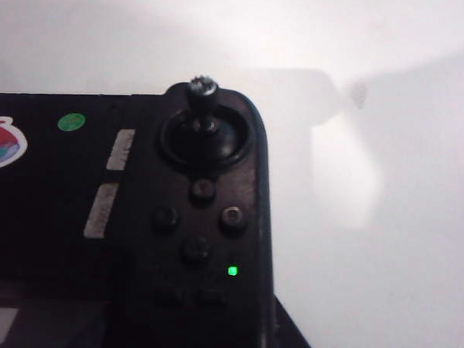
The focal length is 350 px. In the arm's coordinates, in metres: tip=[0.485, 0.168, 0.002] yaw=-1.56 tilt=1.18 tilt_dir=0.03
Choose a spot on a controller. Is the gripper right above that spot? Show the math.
Controller: pixel (128, 201)
Going straight down, the gripper lands at: (195, 298)
Offset right in the image ≈ -0.017 m
Offset up in the image ≈ 0.020 m
Image right, in the arm's axes = (cos(yaw), sin(yaw)) = (cos(-1.56), sin(-1.56)) = (0.011, -1.000)
Image up, in the arm's axes = (-sin(yaw), cos(yaw)) = (1.000, 0.011)
Move = offset right * image right + offset up * image up = -0.017 * (0.011, -1.000) + 0.020 * (1.000, 0.011) = (0.020, 0.017) m
Goal = tip + move = (0.485, 0.168) + (0.020, 0.017) = (0.505, 0.185) m
Distance to move = sqrt(0.020^2 + 0.017^2) = 0.026 m
Lined up (within 0.02 m)? 0.026 >= 0.02, so no
